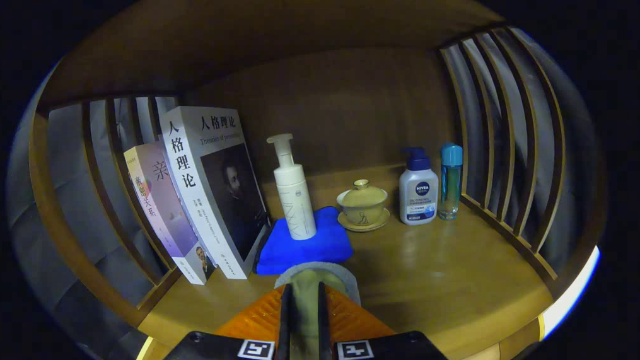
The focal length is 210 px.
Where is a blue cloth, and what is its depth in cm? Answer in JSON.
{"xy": [286, 251], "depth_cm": 27.4}
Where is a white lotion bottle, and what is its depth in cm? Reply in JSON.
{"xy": [289, 174], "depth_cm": 27.7}
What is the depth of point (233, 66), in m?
0.278
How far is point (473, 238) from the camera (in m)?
0.231
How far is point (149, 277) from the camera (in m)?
0.217
